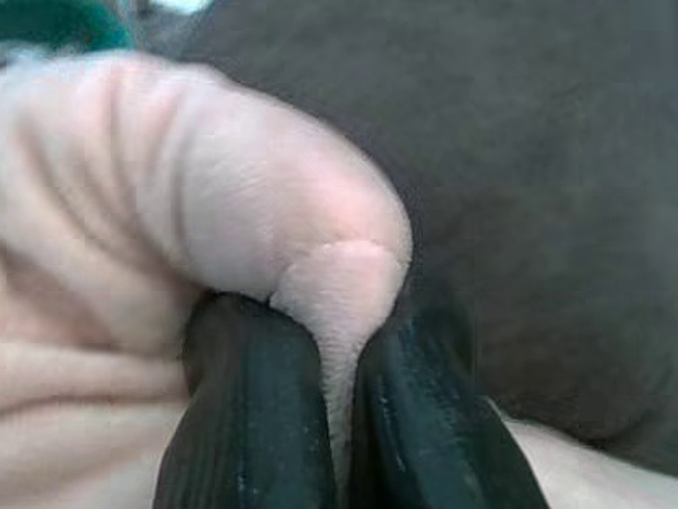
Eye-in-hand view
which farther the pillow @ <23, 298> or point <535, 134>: point <535, 134>
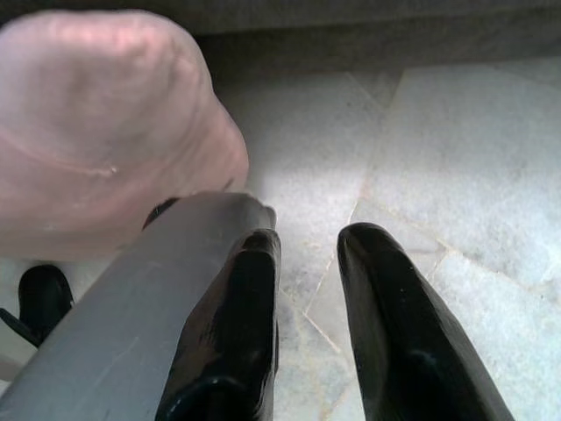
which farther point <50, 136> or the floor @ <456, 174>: the floor @ <456, 174>
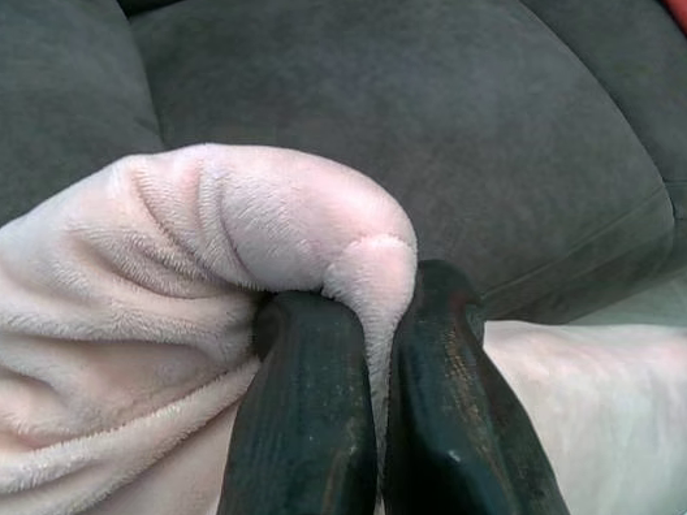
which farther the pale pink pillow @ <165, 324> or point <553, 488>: the pale pink pillow @ <165, 324>
